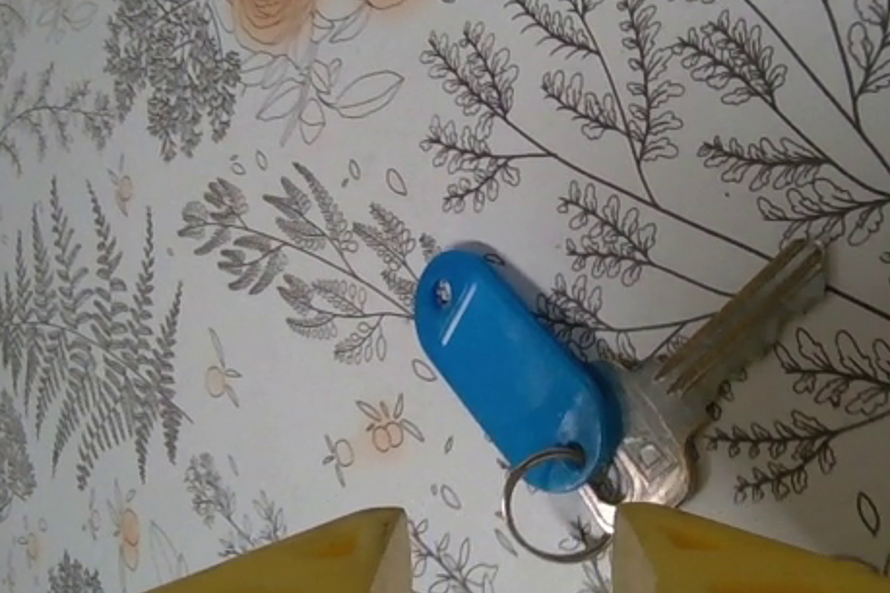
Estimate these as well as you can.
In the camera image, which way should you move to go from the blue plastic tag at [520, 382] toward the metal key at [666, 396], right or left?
right
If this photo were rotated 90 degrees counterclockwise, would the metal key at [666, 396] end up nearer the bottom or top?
top
